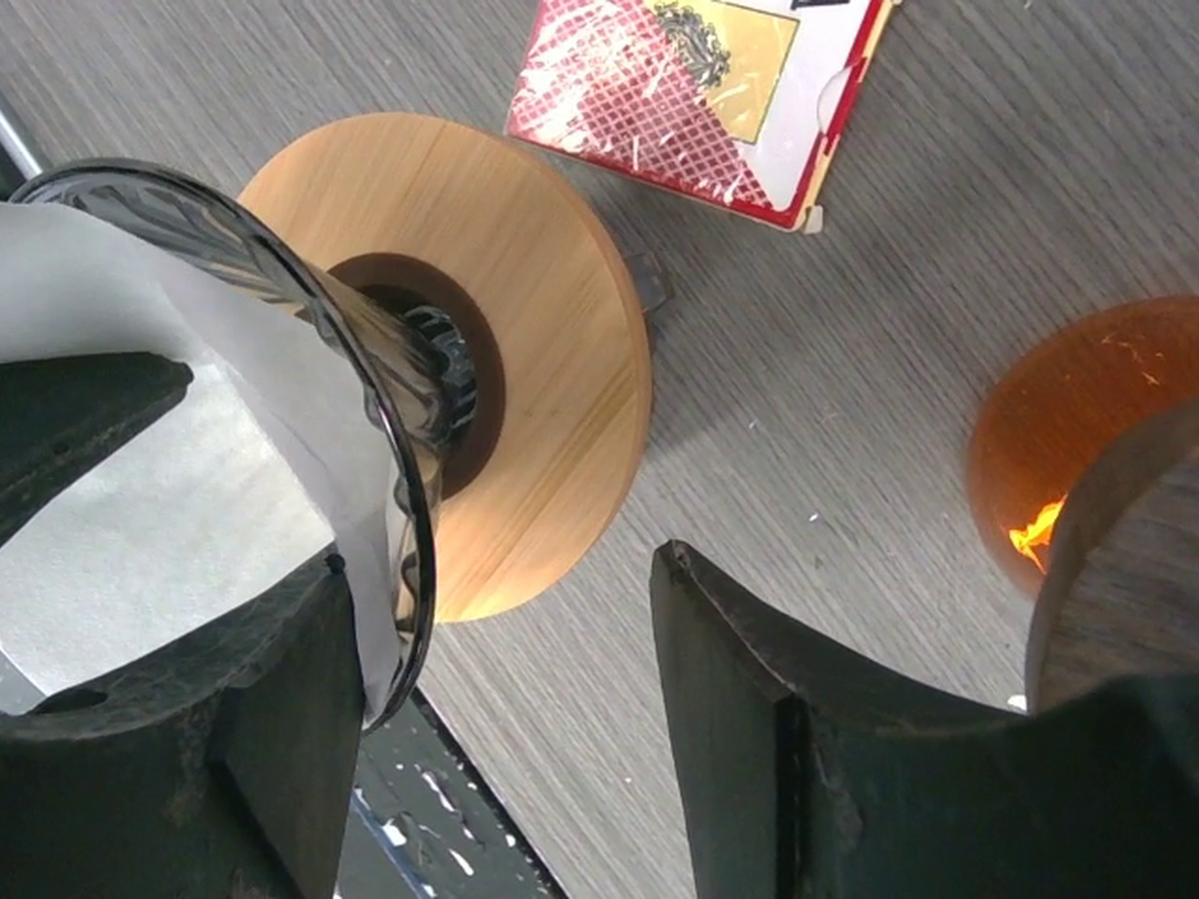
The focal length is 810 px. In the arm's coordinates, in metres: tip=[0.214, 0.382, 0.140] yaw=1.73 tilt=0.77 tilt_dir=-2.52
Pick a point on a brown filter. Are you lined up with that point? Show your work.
Brown filter: pixel (1046, 435)
Where the gripper would land, going straight down: (577, 512)
Gap right in the image ≈ 0.103 m
Gap up in the image ≈ 0.011 m
Image right, in the arm's axes = (cos(yaw), sin(yaw)) = (cos(1.73), sin(1.73)) = (-0.159, 0.987)
Image up, in the arm's axes = (-sin(yaw), cos(yaw)) = (-0.987, -0.159)
Move = gap right * image right + gap up * image up = 0.103 * (-0.159, 0.987) + 0.011 * (-0.987, -0.159) = (-0.027, 0.100) m
Goal = tip + move = (0.214, 0.382) + (-0.027, 0.100) = (0.187, 0.482) m
Length of the move = sqrt((-0.027)^2 + 0.100^2) = 0.104 m
Lined up (within 0.02 m)? 0.104 >= 0.02, so no
